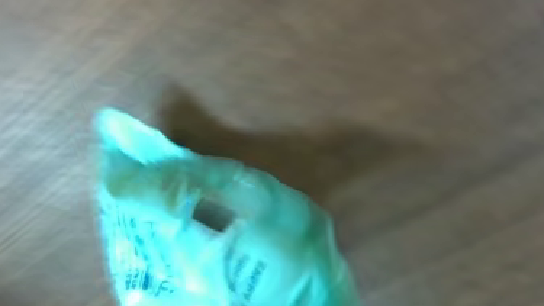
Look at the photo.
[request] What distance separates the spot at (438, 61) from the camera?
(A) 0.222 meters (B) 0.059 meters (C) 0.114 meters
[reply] C
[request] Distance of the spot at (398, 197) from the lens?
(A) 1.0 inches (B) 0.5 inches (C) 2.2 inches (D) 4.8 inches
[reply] D
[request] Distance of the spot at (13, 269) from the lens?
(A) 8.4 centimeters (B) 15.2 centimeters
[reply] B
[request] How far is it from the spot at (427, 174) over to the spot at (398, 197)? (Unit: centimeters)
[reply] 0.9 centimeters
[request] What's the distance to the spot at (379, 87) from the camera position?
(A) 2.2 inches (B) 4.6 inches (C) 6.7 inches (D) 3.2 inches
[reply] B
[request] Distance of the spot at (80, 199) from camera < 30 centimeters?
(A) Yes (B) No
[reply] A
